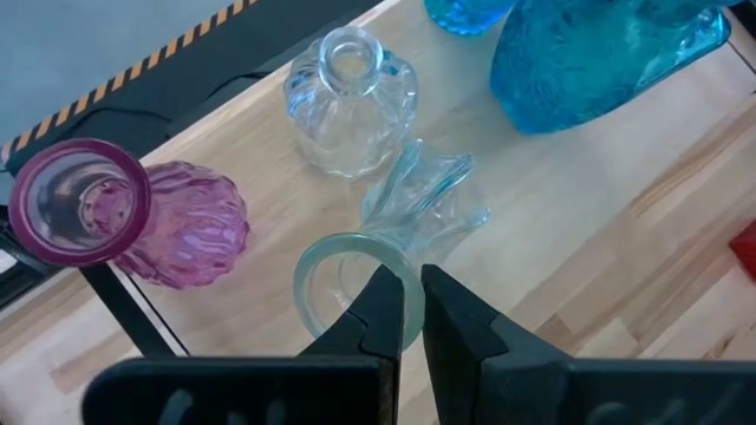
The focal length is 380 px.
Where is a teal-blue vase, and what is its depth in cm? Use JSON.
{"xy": [586, 51], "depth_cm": 16.0}
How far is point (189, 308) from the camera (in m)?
0.209
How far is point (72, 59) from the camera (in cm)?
117.7
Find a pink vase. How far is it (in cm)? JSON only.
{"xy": [100, 210], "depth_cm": 11.1}
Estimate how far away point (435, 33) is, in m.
0.245
